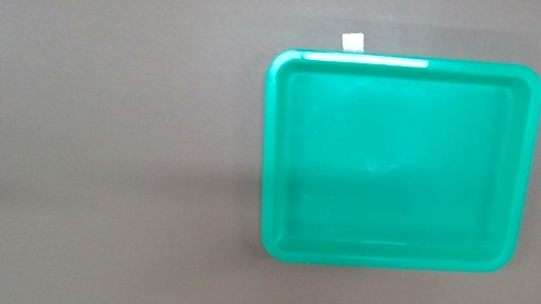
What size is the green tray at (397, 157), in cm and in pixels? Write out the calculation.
Real span: about 33.0 cm
Edge pixels: (264, 154), (529, 169)
Apparent span = sqrt((529 - 264)^2 + (169 - 154)^2) = 265 px
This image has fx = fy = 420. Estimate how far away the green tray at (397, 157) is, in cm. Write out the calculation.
Distance = focal length * real span / apparent span = 420 * 33.0 / 265 = 52.3 cm
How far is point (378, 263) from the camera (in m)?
0.54
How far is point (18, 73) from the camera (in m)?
0.51
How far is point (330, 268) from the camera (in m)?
0.58
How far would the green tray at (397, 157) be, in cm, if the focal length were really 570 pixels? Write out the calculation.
Distance = focal length * real span / apparent span = 570 * 33.0 / 265 = 71.0 cm
